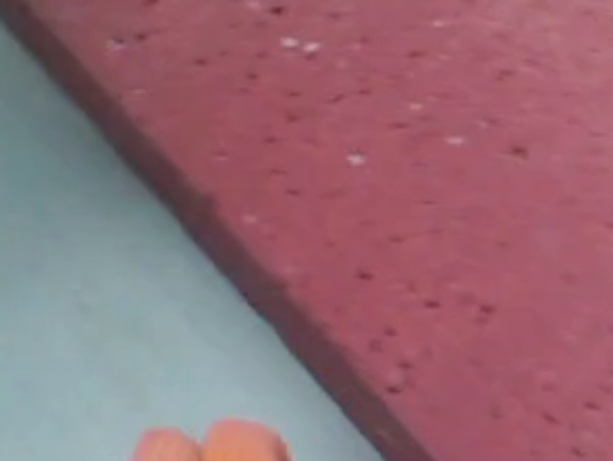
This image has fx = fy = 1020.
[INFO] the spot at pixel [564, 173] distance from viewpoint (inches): 7.1
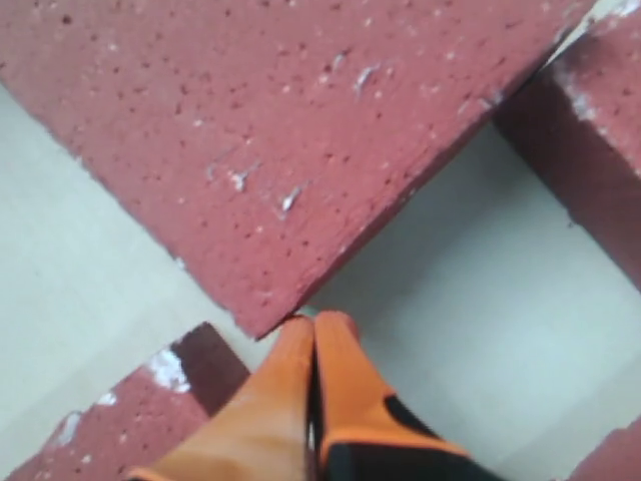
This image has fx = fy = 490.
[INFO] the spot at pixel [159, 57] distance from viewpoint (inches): 5.0
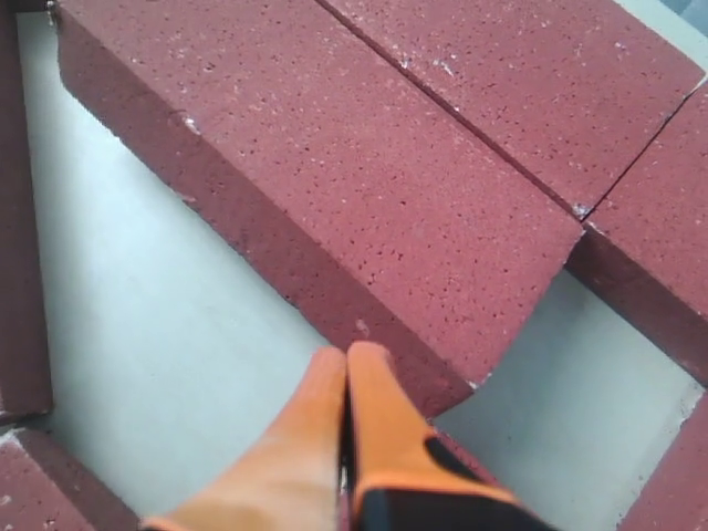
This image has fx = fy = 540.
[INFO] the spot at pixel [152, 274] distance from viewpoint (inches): 11.5
